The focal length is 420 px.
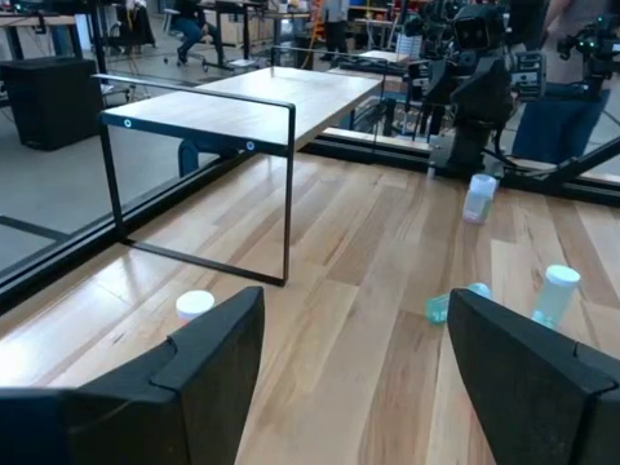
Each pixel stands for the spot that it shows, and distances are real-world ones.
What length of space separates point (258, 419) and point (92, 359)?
14.0 cm

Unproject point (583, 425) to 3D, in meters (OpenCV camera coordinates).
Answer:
(0.040, 0.028, 0.059)

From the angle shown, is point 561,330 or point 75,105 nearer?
point 561,330

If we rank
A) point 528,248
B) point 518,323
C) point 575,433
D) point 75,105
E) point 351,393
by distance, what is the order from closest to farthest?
1. point 575,433
2. point 518,323
3. point 351,393
4. point 528,248
5. point 75,105

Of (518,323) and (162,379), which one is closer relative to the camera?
(162,379)

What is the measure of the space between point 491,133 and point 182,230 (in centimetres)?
51.1

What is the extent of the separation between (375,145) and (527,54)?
30.7 cm

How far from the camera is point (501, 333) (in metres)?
0.080

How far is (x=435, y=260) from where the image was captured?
47.4 centimetres

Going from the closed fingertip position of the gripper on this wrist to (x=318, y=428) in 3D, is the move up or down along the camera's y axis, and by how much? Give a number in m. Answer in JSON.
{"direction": "down", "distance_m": 0.113}

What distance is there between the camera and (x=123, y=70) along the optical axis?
4.319m

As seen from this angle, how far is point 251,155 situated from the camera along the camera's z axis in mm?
743

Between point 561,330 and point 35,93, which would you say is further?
point 35,93

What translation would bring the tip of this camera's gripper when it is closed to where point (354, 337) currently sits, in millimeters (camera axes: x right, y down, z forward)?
(24, 71, 251)

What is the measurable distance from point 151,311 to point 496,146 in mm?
593

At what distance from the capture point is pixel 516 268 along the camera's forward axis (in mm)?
469

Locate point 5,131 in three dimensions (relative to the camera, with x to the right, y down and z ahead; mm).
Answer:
(-2317, -772, 3263)

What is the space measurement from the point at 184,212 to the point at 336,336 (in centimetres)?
28.3

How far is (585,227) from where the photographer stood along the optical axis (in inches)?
22.50

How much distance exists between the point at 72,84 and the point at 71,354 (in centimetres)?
324.5

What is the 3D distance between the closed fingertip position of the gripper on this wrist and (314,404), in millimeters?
216

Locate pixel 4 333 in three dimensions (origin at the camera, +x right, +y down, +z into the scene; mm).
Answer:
(-246, 82, 343)

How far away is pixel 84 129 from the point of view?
315.6cm

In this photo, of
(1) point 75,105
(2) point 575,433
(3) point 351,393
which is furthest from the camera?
(1) point 75,105

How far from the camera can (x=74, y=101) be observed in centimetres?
302.5

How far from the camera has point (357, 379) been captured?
32.0 cm

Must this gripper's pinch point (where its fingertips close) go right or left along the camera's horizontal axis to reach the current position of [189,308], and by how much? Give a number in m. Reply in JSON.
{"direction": "left", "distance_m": 0.097}
